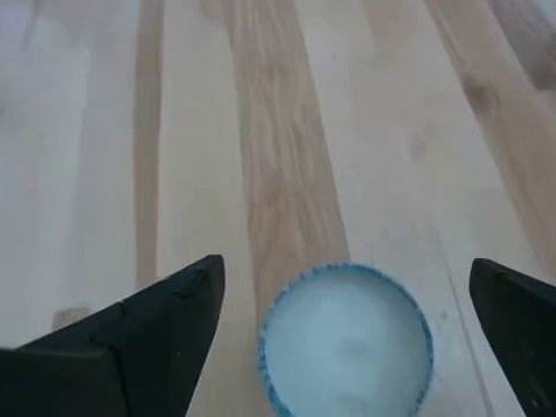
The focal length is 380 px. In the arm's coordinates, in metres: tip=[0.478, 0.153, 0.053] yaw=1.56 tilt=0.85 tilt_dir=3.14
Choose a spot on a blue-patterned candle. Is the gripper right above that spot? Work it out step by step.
Blue-patterned candle: at (346, 335)
Spot straight below the gripper: (342, 302)
Error right in the picture ≈ 0.001 m
Error up in the picture ≈ -0.011 m
Picture right, in the arm's axes = (cos(yaw), sin(yaw)) = (cos(1.56), sin(1.56)) = (0.011, 1.000)
Picture up, in the arm's axes = (-sin(yaw), cos(yaw)) = (-1.000, 0.011)
Move = error right × picture right + error up × picture up = 0.001 × (0.011, 1.000) + (-0.011) × (-1.000, 0.011) = (0.011, 0.001) m
New position = tip + move = (0.478, 0.153) + (0.011, 0.001) = (0.489, 0.154) m
Distance to move = √(0.011² + 0.001²) = 0.011 m
Lined up (within 0.02 m)? 0.011 < 0.02, so yes
